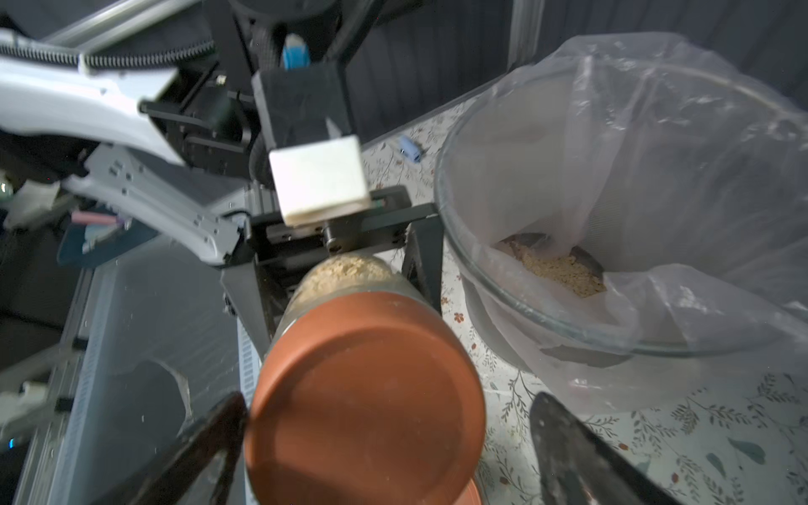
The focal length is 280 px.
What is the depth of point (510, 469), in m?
0.37
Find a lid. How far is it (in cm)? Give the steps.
Location: (366, 426)
Opposite edges: (253, 398), (482, 398)
Apparent size = 482 - 253 = 229 px
True size: about 7.2 cm
Depth = focal length * true size / apparent size = 280 * 7.2 / 229 = 8.8 cm
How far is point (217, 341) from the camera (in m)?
0.56
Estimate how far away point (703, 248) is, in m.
0.27
